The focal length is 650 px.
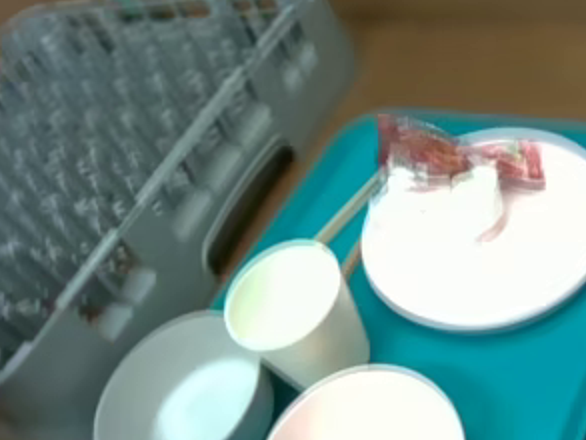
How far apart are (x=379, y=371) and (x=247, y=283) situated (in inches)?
4.06

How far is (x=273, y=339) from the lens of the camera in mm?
400

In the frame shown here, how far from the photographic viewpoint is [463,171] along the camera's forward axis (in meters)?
0.475

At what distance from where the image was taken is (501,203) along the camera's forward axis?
1.523 feet

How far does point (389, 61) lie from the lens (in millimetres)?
701

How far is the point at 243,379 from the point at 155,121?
34.5cm

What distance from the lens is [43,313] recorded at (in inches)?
23.66

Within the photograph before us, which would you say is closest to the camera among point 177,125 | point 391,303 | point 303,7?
point 391,303

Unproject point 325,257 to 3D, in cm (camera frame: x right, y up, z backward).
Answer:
(2.1, -2.3, -40.4)

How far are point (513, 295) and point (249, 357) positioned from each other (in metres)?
0.190

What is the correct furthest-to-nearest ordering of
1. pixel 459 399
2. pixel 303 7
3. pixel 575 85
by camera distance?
pixel 303 7 > pixel 575 85 > pixel 459 399

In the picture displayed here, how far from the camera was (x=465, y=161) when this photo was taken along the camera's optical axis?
0.477 metres

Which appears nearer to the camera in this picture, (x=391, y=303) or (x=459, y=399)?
(x=459, y=399)

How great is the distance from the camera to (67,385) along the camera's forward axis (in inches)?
18.37

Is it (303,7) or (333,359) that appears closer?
(333,359)

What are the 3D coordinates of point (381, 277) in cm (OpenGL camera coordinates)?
(6.5, -4.1, -46.8)

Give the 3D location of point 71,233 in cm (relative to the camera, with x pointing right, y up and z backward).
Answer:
(-20.7, -1.3, -66.7)

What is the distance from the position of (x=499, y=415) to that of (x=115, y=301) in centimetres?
28.8

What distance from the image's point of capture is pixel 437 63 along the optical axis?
66.0cm

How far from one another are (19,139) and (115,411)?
48.6cm

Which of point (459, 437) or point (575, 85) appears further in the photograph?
point (575, 85)

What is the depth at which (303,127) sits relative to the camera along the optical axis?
0.640 metres

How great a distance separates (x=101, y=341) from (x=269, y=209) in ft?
0.630
